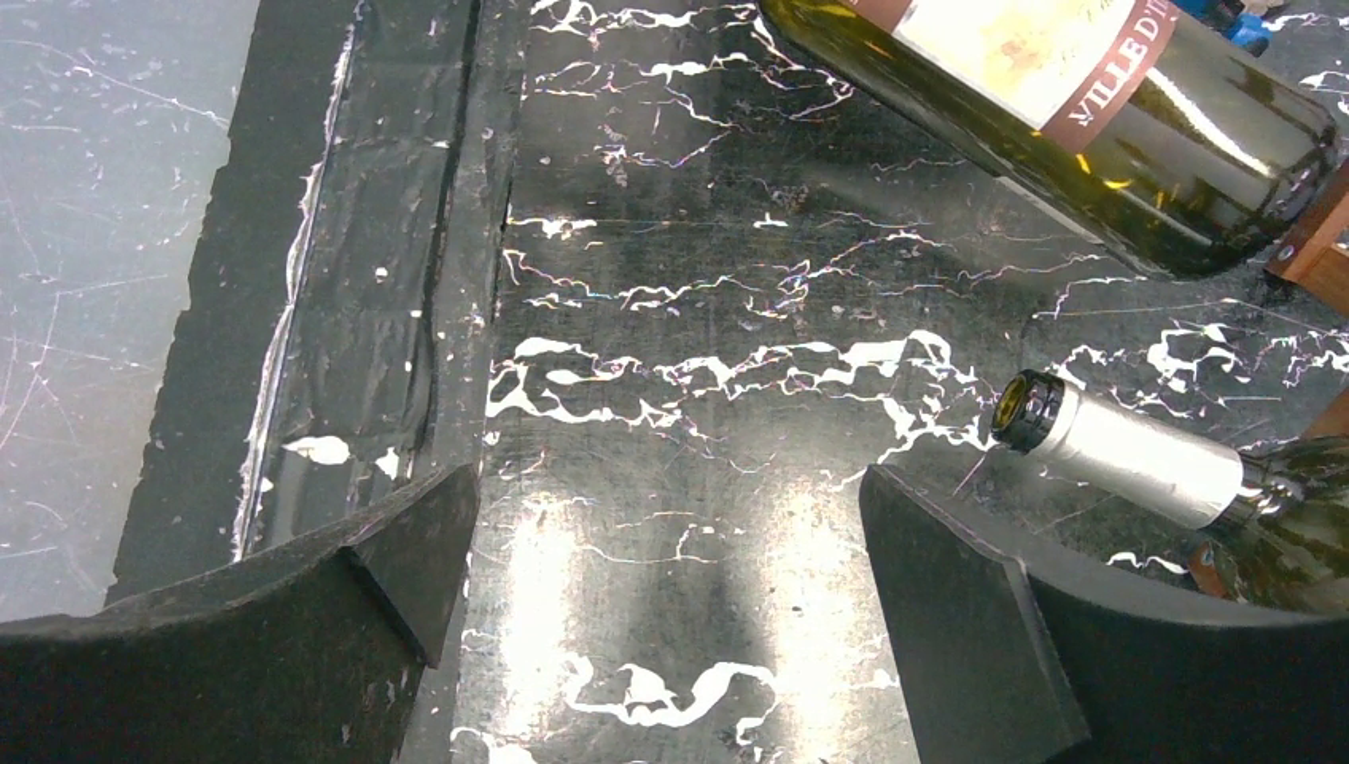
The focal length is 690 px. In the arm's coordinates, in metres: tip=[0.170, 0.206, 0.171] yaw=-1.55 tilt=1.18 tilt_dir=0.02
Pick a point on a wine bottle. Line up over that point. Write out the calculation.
Wine bottle: pixel (1093, 96)
Going straight down, the gripper lands at: (667, 543)
Gap right in the picture ≈ 0.138 m
Gap up in the picture ≈ 0.128 m
Picture right, in the arm's axes = (cos(yaw), sin(yaw)) = (cos(-1.55), sin(-1.55)) = (0.021, -1.000)
Picture up, in the arm's axes = (-sin(yaw), cos(yaw)) = (1.000, 0.021)
Move = gap right × picture right + gap up × picture up = 0.138 × (0.021, -1.000) + 0.128 × (1.000, 0.021) = (0.131, -0.135) m
Goal = tip + move = (0.170, 0.206) + (0.131, -0.135) = (0.301, 0.071) m
Distance to move = √(0.131² + (-0.135)²) = 0.188 m
Lined up already (within 0.02 m)? 0.188 ≥ 0.02, so no
